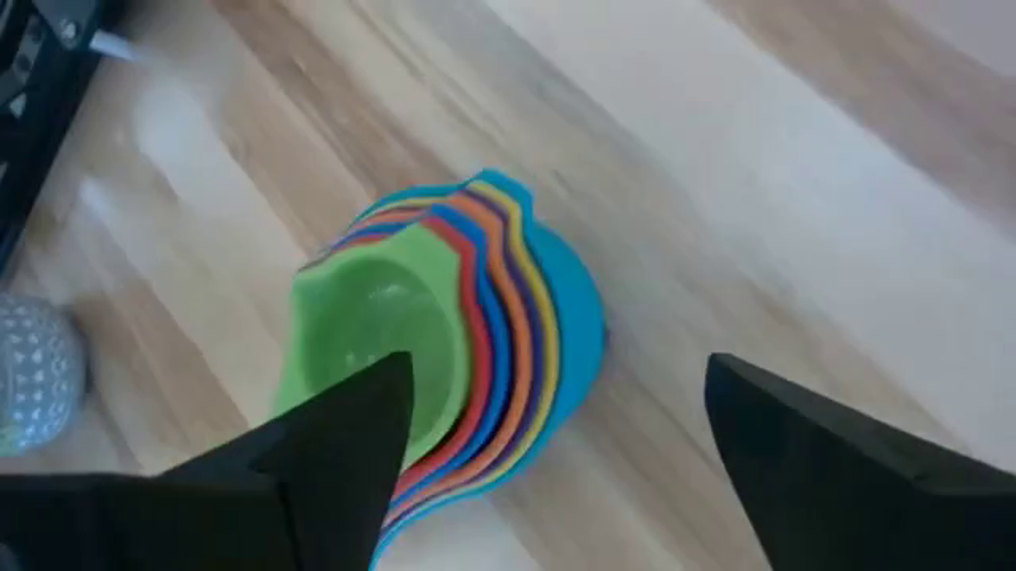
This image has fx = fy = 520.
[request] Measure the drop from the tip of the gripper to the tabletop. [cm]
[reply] About 6.9cm.
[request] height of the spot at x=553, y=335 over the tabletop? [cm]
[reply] About 5.8cm.
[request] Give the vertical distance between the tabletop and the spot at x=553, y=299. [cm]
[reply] About 5.7cm.
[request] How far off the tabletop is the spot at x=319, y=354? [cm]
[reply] About 6.9cm.
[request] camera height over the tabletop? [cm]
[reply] About 17.1cm.
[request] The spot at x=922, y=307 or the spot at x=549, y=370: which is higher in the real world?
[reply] The spot at x=549, y=370.
